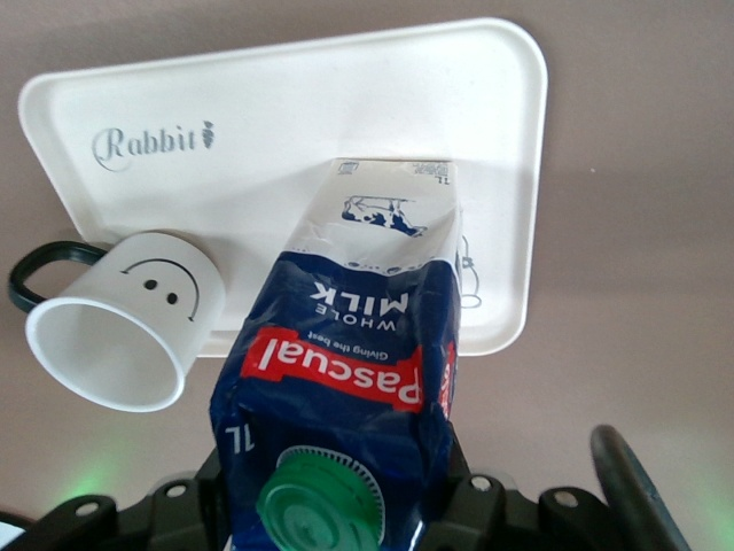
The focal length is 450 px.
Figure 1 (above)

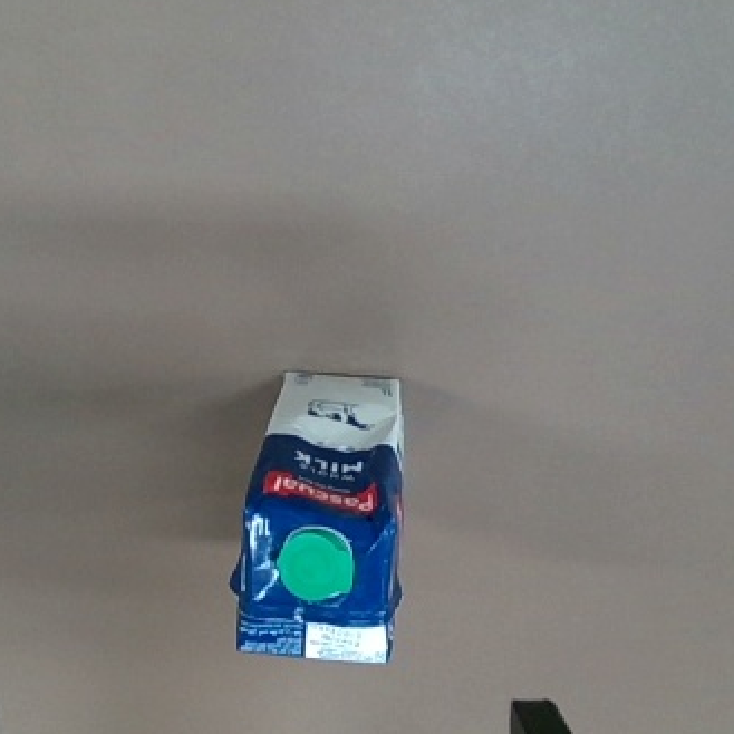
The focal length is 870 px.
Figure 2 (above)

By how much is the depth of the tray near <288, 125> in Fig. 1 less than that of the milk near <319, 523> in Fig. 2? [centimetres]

12.7 cm.

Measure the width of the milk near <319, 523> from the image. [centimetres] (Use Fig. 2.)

7.1 cm.

